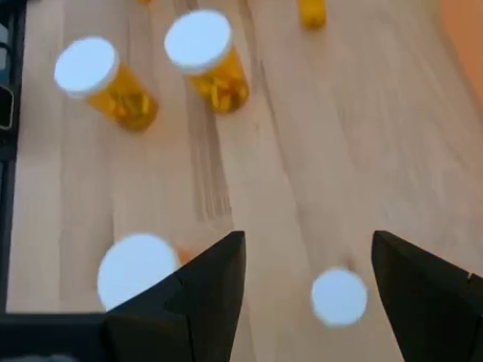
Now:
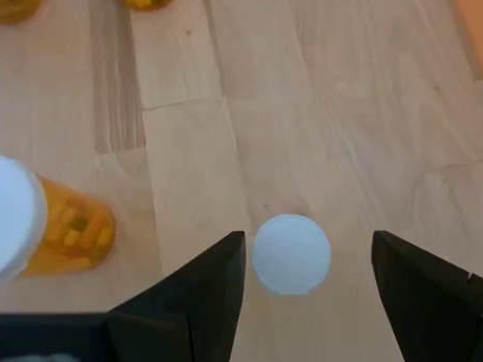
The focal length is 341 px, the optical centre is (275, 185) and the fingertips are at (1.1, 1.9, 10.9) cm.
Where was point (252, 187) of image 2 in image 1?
[311, 242]
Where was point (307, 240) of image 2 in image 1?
[349, 286]
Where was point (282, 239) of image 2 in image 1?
[332, 286]
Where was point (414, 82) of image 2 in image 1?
[437, 151]
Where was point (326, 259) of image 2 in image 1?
[361, 300]
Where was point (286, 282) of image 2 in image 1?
[333, 317]
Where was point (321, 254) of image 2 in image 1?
[359, 297]
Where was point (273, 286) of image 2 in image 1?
[324, 319]
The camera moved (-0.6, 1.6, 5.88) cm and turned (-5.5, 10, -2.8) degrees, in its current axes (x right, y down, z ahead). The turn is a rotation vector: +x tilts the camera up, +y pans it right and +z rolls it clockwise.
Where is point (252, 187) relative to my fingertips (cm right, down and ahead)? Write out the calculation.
Match in image 1: (311, 242)
Lens distortion: small
Without the rotation = (311, 242) rotated by (5.5, -10, 2.8) degrees = (249, 209)
Disparity in y = 209 − 187 = 22 px
Pixels from centre = 209 − 185 = 24 px
Depth = (focal length × move down − pixels from centre × move ahead) / disparity = (341 × 1.6 − 24 × 5.88) / 22 = (545.6 − 141.12) / 22 = 404.48 / 22 = 18.4 cm
Right of the camera = (x − centre x) × depth / focal length = (252 − 275) × 18.4 / 341 = -1.2 cm
Down from the camera = (y − centre y) × depth / focal length = (187 − 185) × 18.4 / 341 = 0.1 cm
From the fingertips = (right, down, depth) − fingertips = (-1.2, 0.1, 18.4) − (1.1, 1.9, 10.9) = (-2.3, -1.8, 7.5) cm
Between the fingers? no
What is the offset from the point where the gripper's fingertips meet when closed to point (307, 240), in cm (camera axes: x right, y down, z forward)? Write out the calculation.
Match in image 1: (349, 286)
Lens distortion: small
Without the rotation = (349, 286) rotated by (5.5, -10, 2.8) degrees = (283, 251)
Disparity in x = 283 − 307 = -24 px
Pixels from centre = 283 − 275 = 8 px
Depth = (focal length × move right − pixels from centre × move ahead) / disparity = (341 × (-0.6) − 8 × 5.88) / (-24) = (-204.6 − 47.04) / (-24) = -251.64 / (-24) = 10.5 cm
Right of the camera = (x − centre x) × depth / focal length = (307 − 275) × 10.5 / 341 = 1.0 cm
Down from the camera = (y − centre y) × depth / focal length = (240 − 185) × 10.5 / 341 = 1.7 cm
From the fingertips = (right, down, depth) − fingertips = (1.0, 1.7, 10.5) − (1.1, 1.9, 10.9) = (-0.1, -0.2, -0.4) cm
Between the fingers? yes
